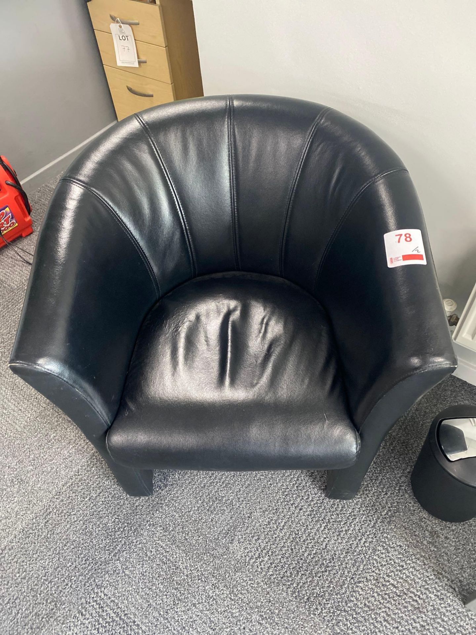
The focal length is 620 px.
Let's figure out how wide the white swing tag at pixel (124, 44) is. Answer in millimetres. 59
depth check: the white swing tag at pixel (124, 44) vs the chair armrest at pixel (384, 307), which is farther white swing tag
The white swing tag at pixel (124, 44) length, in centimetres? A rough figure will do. 13
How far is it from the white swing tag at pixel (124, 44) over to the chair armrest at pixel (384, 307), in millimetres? 1192
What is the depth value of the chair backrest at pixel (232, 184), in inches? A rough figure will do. 47
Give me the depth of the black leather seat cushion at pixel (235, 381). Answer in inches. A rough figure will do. 43
